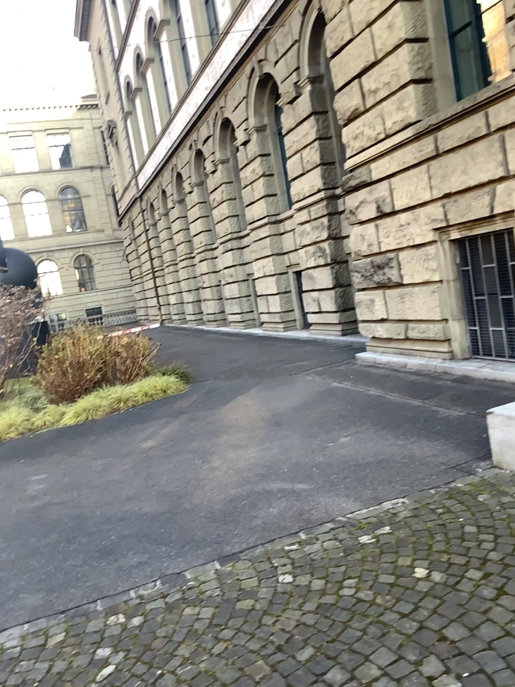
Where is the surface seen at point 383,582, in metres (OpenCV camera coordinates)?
(0.64, 1.25, 2.87)

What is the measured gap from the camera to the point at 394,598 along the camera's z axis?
2723mm

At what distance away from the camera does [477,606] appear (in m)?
2.55

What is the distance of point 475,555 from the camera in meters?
2.97

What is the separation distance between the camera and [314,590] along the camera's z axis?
2.91 m

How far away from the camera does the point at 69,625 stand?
3.03m

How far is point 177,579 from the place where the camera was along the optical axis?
3.30 meters

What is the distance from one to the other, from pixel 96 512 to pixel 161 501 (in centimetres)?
52

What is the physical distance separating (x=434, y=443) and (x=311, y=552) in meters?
1.81

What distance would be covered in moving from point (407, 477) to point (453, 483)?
373mm

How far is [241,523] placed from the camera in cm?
392

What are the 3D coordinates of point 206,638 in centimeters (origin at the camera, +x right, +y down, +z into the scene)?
(-23, 143, 268)

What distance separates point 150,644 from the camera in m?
2.73

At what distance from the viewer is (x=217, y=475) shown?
16.3 ft

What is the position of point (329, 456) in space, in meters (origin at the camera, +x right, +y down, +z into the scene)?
(0.64, 1.05, 4.95)
